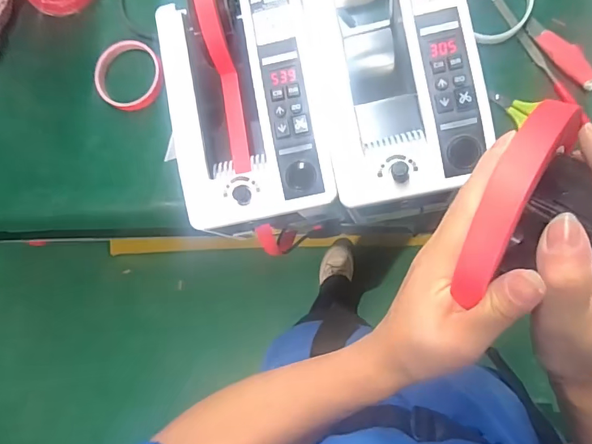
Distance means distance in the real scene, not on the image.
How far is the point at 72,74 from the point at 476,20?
0.49m

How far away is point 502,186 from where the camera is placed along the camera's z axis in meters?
0.19

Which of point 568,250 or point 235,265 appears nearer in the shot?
point 568,250

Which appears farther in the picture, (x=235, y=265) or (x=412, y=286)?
(x=235, y=265)

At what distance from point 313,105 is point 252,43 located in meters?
0.08

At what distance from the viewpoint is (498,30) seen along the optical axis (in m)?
0.48

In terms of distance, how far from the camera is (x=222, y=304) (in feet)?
5.47

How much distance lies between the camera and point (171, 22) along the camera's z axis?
1.324ft

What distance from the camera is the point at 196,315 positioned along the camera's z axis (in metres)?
1.65

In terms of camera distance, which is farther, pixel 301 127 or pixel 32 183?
pixel 32 183

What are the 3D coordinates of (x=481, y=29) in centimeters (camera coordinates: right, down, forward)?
(21.0, -21.7, 49.0)

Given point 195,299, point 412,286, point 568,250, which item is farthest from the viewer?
point 195,299

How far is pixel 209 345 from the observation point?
171.1cm

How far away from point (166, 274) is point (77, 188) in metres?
0.97

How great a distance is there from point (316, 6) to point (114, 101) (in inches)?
11.68

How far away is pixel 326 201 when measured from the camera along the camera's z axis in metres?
0.37

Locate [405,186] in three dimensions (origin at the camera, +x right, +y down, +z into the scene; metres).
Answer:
(0.090, -0.030, 0.360)

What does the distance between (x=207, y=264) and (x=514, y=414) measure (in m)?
1.33

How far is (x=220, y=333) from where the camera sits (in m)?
1.70

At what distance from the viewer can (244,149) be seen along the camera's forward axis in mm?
398

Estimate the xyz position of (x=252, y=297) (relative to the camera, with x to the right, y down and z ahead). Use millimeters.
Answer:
(-164, 290, 1700)

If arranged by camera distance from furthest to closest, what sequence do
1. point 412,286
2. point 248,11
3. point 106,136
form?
1. point 106,136
2. point 248,11
3. point 412,286

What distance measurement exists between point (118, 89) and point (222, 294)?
117.8cm
